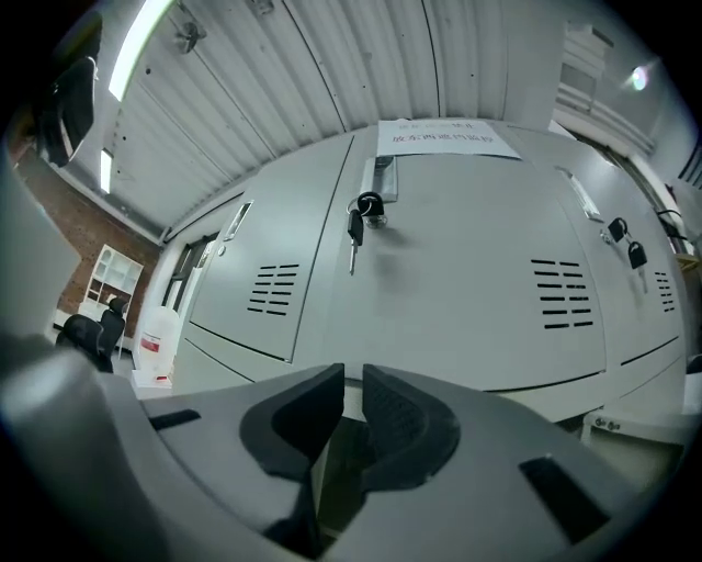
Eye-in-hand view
Taking depth into account, the spot at pixel (404,381) and the spot at pixel (267,145) are 192.8 centimeters apart.
The estimated depth of the spot at pixel (267,145) from the camera is 119.0 centimeters.
Comparing the spot at pixel (276,193) with the spot at pixel (353,386), the object at greater depth is the spot at pixel (276,193).
Of the spot at pixel (450,339) and the spot at pixel (404,381), the camera is farther from the spot at pixel (450,339).
The spot at pixel (378,419) appears at a camera distance of 8.5 centimeters.
The spot at pixel (460,379) and the spot at pixel (450,339) sit about 2.9 centimeters from each other.
Measured from the camera, the spot at pixel (460,379) is 9.3 centimeters away.
